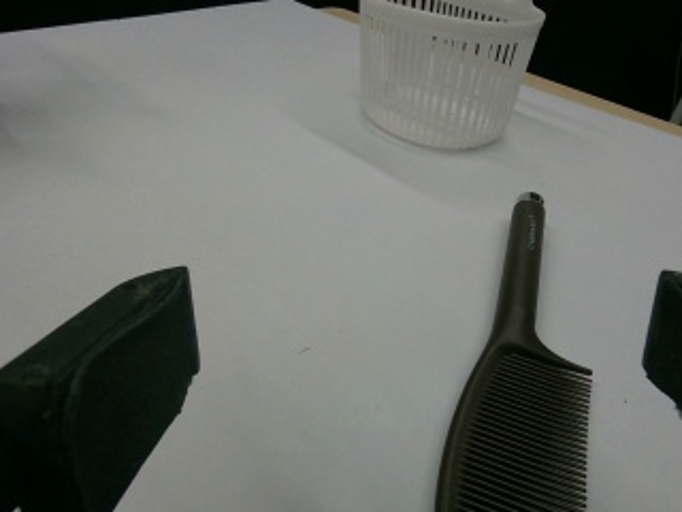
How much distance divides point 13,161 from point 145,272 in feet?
0.515

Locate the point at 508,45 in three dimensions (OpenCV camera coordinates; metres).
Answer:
(0.110, -0.138, 0.294)

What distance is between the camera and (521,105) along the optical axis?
42.0 centimetres

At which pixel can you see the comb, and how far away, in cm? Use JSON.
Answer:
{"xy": [510, 374], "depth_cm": 18.4}

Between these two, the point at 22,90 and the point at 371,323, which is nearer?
the point at 371,323

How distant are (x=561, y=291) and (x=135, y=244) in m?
0.232

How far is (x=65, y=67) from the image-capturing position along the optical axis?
44.7cm

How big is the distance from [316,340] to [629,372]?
5.64 inches

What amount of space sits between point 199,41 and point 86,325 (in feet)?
1.740

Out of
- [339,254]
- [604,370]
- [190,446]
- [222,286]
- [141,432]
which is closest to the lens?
[141,432]

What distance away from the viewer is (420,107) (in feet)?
1.079

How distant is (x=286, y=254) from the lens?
257mm

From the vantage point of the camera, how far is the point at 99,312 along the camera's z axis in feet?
0.235

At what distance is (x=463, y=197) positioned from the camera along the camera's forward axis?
0.303 meters

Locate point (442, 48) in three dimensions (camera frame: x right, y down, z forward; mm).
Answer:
(66, -135, 296)

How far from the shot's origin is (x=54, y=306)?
22.7 centimetres

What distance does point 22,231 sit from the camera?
0.877 feet

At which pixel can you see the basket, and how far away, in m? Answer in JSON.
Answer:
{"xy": [446, 65], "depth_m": 0.303}
